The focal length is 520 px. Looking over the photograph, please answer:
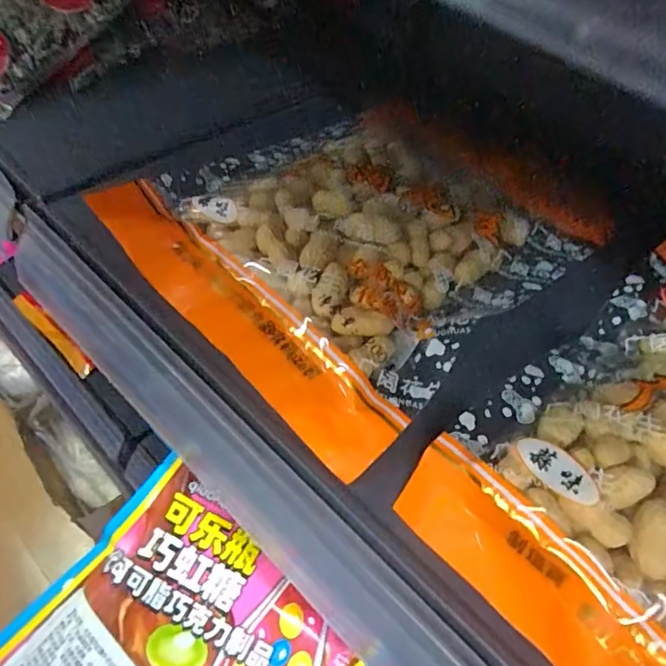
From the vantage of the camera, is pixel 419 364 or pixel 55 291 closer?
pixel 419 364

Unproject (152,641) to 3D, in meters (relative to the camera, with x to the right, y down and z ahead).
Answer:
(-0.103, 0.177, 0.296)

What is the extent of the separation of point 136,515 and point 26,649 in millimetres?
92

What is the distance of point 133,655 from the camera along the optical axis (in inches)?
11.61

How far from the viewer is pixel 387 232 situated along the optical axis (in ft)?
0.90

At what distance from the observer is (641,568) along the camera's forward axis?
0.19m

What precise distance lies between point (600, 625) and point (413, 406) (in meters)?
0.10

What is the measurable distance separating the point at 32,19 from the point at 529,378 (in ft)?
1.29

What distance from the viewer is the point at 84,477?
109.7cm

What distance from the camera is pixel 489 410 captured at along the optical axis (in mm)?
223

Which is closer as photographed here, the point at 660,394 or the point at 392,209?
the point at 660,394

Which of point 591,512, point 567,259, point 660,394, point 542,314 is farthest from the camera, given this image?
point 567,259

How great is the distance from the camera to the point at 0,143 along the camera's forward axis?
0.33 m

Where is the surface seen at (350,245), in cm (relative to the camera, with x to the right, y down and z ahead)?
(0.9, -4.4, 26.2)

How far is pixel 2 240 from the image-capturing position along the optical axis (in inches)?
13.17

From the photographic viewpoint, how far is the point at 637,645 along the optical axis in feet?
0.57

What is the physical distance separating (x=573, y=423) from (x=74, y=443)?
1.11 m

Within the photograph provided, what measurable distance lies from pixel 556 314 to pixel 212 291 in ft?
0.59

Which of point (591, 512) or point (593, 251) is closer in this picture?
point (591, 512)

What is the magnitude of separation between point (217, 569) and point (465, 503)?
0.593ft

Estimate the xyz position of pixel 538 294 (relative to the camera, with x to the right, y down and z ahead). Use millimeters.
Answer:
(111, -21, 280)

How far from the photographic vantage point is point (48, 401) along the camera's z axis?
1.09 meters

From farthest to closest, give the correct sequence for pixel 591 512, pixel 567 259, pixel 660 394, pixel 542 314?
pixel 567 259
pixel 542 314
pixel 660 394
pixel 591 512
